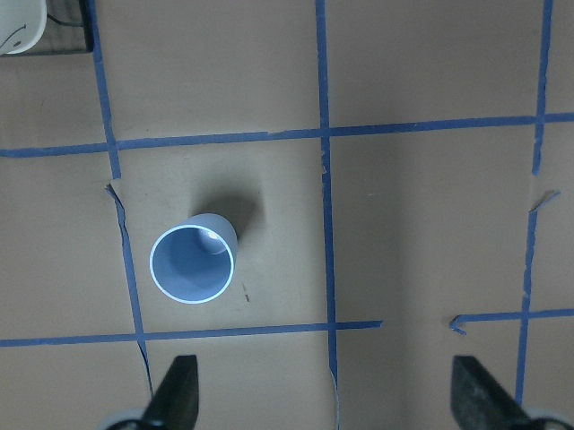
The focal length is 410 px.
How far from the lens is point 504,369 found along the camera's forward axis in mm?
536

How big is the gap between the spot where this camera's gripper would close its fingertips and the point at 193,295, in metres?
0.28

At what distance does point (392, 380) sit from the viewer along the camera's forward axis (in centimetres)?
54.1

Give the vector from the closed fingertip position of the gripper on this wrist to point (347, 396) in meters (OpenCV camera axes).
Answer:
(0.063, 0.182, 0.386)

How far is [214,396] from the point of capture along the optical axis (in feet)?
1.80

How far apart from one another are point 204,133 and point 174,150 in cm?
4.0

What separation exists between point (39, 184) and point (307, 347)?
0.38 m

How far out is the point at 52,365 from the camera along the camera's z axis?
0.54m

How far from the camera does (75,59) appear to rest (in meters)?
0.45

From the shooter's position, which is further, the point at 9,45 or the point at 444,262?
the point at 444,262

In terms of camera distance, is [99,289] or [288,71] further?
[99,289]

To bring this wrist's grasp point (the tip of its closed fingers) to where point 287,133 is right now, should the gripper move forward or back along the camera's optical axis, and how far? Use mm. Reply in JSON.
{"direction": "forward", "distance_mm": 306}

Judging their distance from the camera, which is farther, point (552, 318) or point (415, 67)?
point (552, 318)

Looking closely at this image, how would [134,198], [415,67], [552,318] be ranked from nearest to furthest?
[415,67]
[134,198]
[552,318]

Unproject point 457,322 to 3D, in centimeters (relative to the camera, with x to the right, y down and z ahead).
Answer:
(20.9, 13.5, 51.9)

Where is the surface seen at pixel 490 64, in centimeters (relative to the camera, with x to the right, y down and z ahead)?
(21.6, -16.3, 44.8)

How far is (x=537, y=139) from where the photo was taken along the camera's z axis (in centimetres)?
46.6

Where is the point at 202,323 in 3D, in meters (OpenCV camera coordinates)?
(-0.112, 0.138, 0.523)

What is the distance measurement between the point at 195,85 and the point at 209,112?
3.2 centimetres

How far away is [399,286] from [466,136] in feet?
0.63

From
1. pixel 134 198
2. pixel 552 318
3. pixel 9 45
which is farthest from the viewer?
pixel 552 318

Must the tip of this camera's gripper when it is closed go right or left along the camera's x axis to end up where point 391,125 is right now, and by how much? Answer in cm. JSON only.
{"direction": "right", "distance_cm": 10.1}

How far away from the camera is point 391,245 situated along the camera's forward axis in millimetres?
498

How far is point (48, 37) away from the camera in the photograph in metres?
0.44

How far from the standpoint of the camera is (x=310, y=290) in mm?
512

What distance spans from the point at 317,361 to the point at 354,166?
25.5 centimetres

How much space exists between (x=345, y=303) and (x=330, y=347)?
0.06 meters
